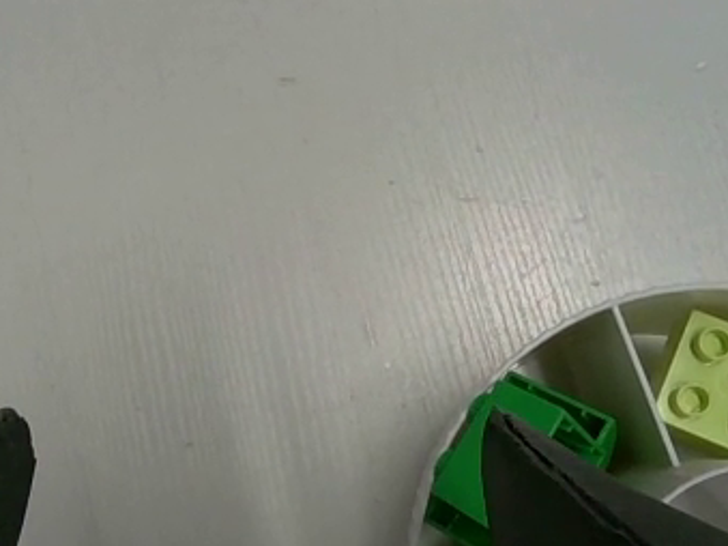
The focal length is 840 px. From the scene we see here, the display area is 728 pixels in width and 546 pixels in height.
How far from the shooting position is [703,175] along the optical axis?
0.317 metres

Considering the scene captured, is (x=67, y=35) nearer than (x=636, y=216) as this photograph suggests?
No

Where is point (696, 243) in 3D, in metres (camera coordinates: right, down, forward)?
(0.118, -0.010, 0.312)

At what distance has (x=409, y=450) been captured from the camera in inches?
11.79

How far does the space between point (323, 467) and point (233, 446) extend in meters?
0.034

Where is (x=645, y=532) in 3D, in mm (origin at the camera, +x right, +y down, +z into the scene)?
(31, 29, 94)

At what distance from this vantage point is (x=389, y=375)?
1.002ft

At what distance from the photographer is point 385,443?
0.985ft

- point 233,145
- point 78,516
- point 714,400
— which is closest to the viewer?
point 714,400

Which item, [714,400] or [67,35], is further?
[67,35]

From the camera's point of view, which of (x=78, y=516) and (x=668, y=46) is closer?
(x=78, y=516)

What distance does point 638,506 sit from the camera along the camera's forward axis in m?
0.103

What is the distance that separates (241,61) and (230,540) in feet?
0.601

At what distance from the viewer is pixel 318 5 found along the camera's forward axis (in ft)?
1.106

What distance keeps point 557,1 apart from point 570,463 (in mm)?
253

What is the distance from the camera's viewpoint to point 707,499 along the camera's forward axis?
185mm

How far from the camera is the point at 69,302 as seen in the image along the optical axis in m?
0.315

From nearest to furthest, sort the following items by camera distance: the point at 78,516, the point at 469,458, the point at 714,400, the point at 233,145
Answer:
the point at 469,458, the point at 714,400, the point at 78,516, the point at 233,145

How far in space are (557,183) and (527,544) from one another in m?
0.212

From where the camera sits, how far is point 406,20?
33.4cm

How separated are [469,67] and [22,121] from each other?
0.177 metres

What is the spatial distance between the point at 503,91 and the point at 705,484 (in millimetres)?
184

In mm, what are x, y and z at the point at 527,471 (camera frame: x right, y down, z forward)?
(24, 30, 125)
